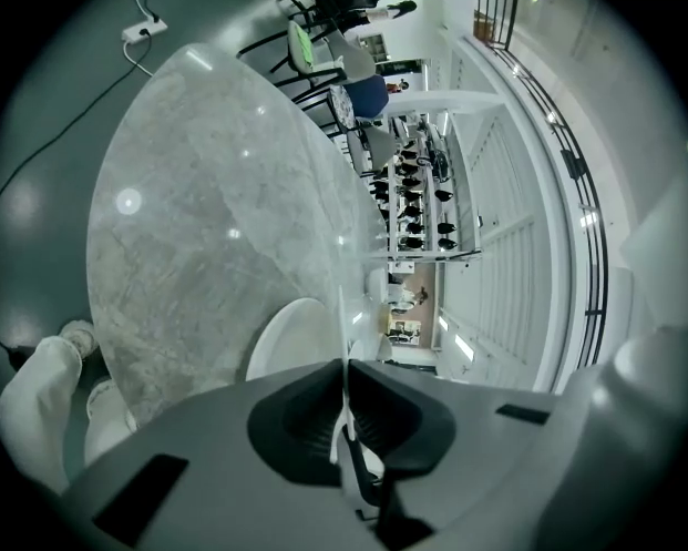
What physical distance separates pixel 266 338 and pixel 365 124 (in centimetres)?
184.0

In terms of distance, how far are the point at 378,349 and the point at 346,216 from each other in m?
0.684

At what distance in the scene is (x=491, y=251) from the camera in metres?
2.549

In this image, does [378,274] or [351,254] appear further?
[378,274]

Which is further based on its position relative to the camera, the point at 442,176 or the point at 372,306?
the point at 442,176

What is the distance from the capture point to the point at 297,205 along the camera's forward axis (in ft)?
0.561

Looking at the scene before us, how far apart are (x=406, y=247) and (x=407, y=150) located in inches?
61.94

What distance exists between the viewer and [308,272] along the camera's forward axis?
0.194 meters

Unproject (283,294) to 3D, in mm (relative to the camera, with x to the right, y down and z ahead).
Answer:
(-57, 18, 151)

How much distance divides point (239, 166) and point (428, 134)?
2.299 meters

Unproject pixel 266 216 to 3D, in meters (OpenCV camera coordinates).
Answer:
(-0.065, -0.050, 0.130)

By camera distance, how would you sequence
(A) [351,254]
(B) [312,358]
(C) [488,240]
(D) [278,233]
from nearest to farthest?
(D) [278,233] < (B) [312,358] < (A) [351,254] < (C) [488,240]

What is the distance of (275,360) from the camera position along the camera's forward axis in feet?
0.425

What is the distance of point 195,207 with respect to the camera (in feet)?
0.244

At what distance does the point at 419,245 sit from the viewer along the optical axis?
2.024 meters

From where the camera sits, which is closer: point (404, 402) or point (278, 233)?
point (404, 402)

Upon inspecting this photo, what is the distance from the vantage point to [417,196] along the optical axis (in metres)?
2.068

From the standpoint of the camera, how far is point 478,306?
9.810 feet

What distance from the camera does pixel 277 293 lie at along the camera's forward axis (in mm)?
145

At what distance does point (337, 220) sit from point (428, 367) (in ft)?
15.164

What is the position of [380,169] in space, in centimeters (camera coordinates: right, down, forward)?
(38.6, -112.3, 158.2)

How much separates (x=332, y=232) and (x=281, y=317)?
6.71 inches

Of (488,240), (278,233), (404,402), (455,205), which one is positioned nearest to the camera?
(404,402)
